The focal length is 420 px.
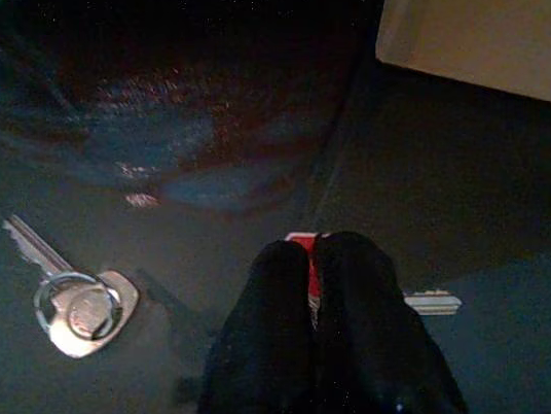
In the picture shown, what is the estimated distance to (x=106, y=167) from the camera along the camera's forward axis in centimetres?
15.9

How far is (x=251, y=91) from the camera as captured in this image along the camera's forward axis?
0.169 meters

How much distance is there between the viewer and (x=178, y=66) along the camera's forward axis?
0.563 ft

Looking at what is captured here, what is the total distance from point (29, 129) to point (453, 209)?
166 mm

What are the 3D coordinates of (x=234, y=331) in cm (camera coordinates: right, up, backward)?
(-0.6, -2.0, -6.6)

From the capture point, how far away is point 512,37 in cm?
12.8

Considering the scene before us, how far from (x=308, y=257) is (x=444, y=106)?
10.7 cm

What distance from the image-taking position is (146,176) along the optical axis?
15.8cm

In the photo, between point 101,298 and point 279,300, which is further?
point 101,298

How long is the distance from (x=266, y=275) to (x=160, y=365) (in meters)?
0.080

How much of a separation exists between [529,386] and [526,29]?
0.371 ft

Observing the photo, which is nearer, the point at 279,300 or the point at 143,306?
the point at 279,300

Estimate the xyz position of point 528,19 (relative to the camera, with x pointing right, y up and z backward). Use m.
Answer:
(0.073, 0.054, -0.120)

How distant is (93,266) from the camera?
147 millimetres

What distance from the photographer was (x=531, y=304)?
0.144m

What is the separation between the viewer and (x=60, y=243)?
14.9cm

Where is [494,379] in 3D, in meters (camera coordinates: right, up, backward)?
(0.073, -0.057, -0.137)

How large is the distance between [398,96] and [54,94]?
13.8 centimetres

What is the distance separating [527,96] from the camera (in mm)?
153

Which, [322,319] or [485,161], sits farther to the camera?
[485,161]
